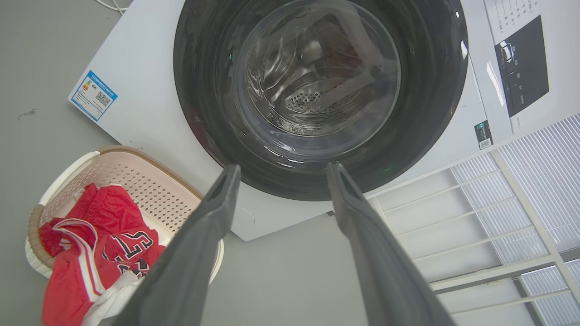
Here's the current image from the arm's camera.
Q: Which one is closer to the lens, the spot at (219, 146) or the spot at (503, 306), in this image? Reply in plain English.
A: The spot at (219, 146) is in front.
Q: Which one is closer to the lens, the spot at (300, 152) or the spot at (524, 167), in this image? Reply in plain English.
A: The spot at (300, 152) is in front.
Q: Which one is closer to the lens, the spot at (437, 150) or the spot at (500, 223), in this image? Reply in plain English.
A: The spot at (437, 150) is in front.
